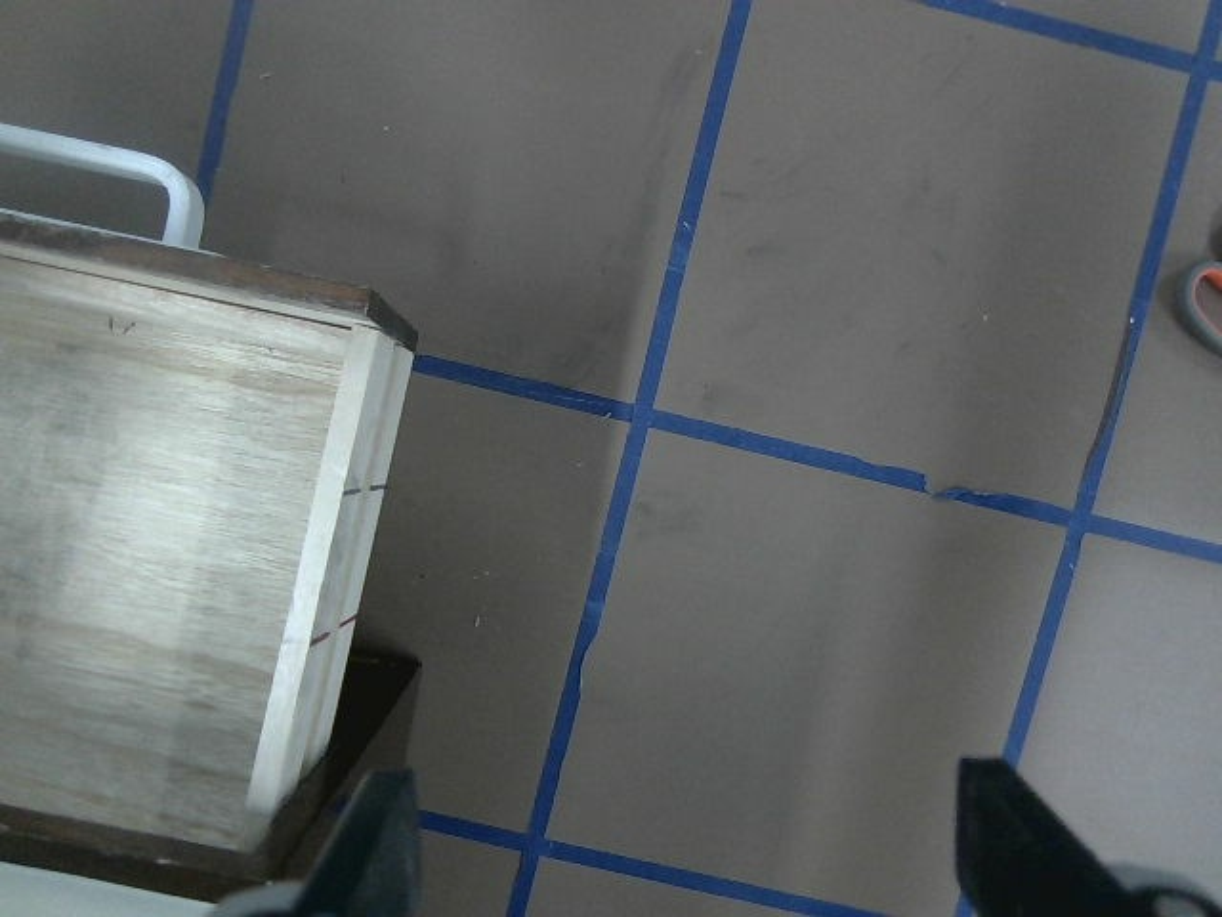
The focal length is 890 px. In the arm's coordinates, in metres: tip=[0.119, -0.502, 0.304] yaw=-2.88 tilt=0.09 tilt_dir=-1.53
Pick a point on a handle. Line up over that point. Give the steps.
Handle: at (35, 144)
Going straight down, the gripper lands at: (633, 561)
Offset right in the picture ~ -0.208 m
Offset up in the picture ~ 0.171 m
Picture right, in the arm's axes = (cos(yaw), sin(yaw)) = (cos(-2.88), sin(-2.88)) = (-0.966, -0.259)
Picture up, in the arm's axes = (-sin(yaw), cos(yaw)) = (0.259, -0.966)
Move = offset right * picture right + offset up * picture up = -0.208 * (-0.966, -0.259) + 0.171 * (0.259, -0.966) = (0.245, -0.111) m
New position = tip + move = (0.119, -0.502) + (0.245, -0.111) = (0.364, -0.613) m
Length of the move = sqrt(0.245**2 + (-0.111)**2) = 0.269 m
Lined up before the move (within 0.02 m)? 0.269 >= 0.02, so no
